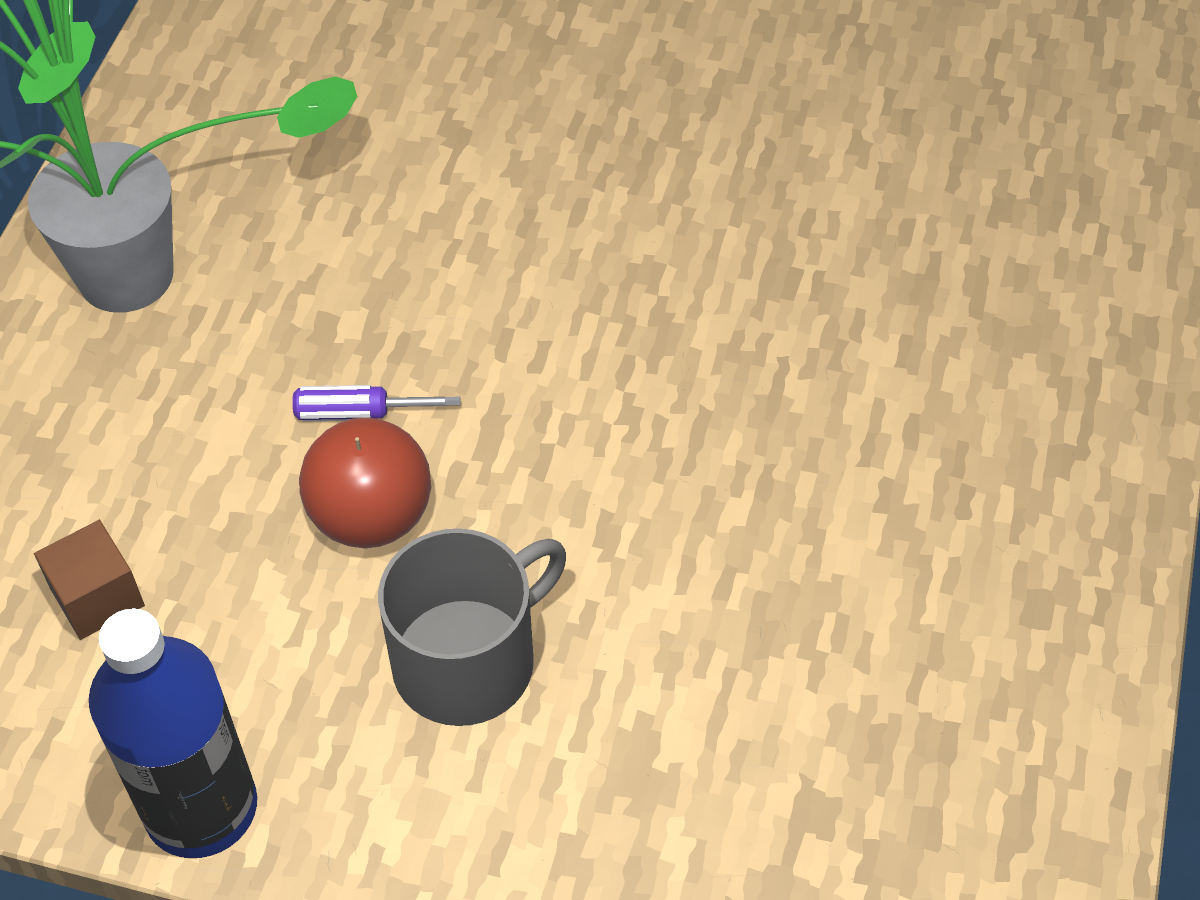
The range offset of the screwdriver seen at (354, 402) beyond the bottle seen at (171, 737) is 27 centimetres.
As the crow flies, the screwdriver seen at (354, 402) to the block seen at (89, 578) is 21 centimetres.
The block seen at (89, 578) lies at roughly 116 centimetres from the camera.
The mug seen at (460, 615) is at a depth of 119 centimetres.
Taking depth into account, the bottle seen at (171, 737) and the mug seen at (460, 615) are 25 centimetres apart.
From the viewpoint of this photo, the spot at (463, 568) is 117 centimetres away.
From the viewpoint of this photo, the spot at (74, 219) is 127 centimetres away.
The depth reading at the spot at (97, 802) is 113 centimetres.
